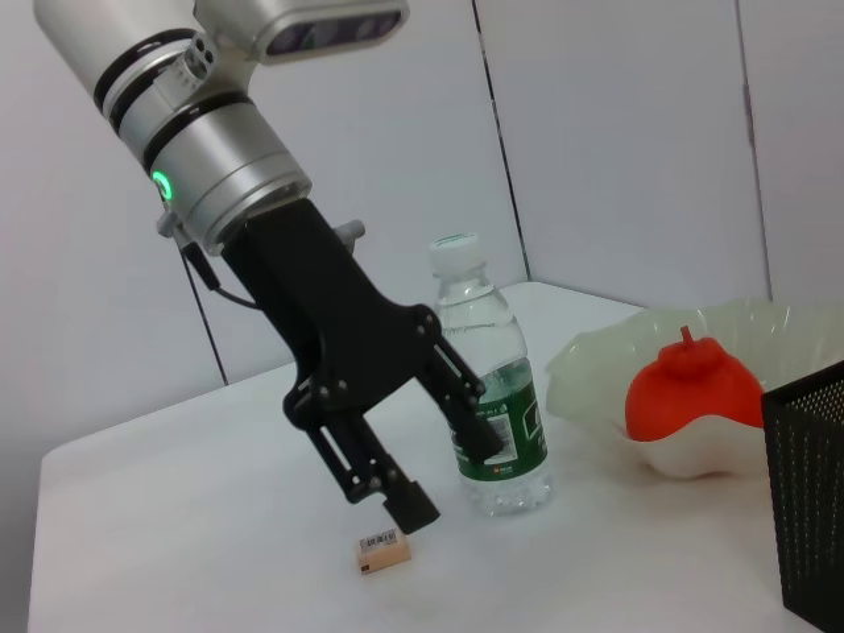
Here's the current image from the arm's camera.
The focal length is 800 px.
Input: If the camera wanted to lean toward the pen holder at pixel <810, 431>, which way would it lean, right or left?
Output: Right.
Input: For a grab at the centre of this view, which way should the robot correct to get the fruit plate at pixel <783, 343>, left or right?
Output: Right.
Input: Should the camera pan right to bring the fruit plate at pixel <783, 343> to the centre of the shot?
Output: Yes.
